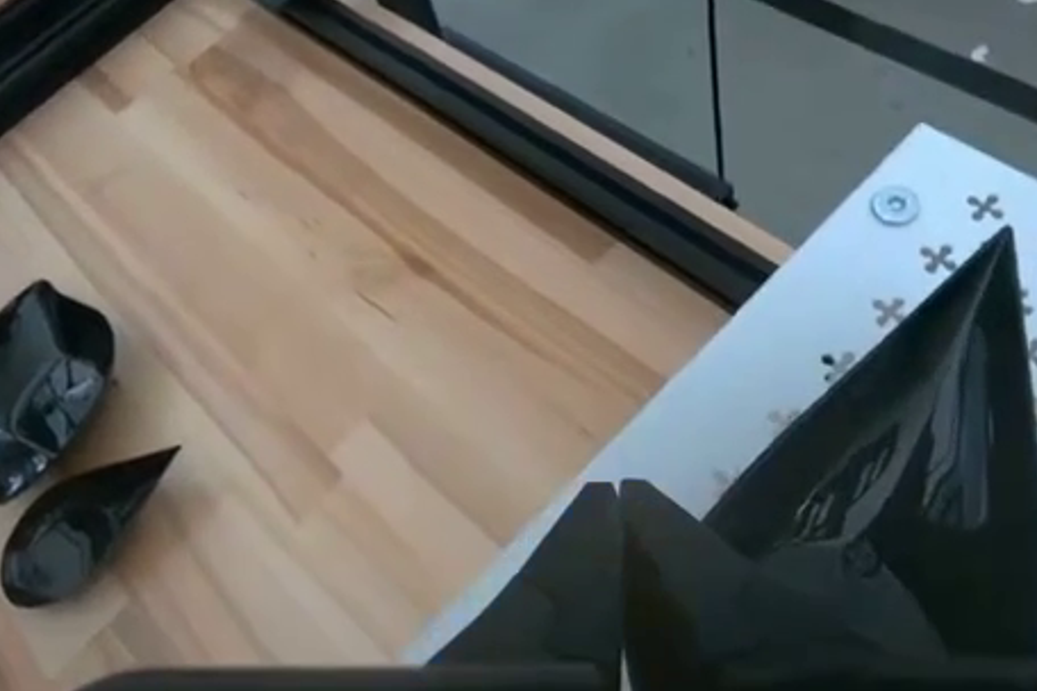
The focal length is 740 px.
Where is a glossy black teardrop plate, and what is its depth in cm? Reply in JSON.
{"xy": [67, 537], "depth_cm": 30.4}
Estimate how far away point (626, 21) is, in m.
1.553
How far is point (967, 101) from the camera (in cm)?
130.3
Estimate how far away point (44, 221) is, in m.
0.404
